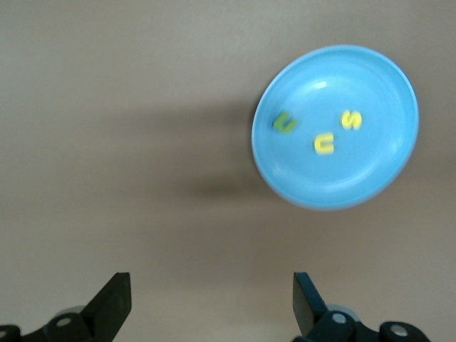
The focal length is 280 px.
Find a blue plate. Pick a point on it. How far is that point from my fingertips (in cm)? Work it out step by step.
Where the fingertips would meet: pixel (212, 278), depth ≈ 16.4 cm
Blue plate: pixel (335, 172), depth ≈ 36.1 cm
Ahead = object depth - fingertip depth = 36.1 - 16.4 = 19.7 cm
Right of the fingertips ≈ 14.9 cm
Down from the fingertips ≈ -6.5 cm
Distance = sqrt(ahead^2 + right^2 + down^2) = sqrt(19.7^2 + 14.9^2 + (-6.5)^2) = 25.5 cm
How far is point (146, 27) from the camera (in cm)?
31.2
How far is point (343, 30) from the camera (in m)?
0.309
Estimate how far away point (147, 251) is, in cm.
41.9
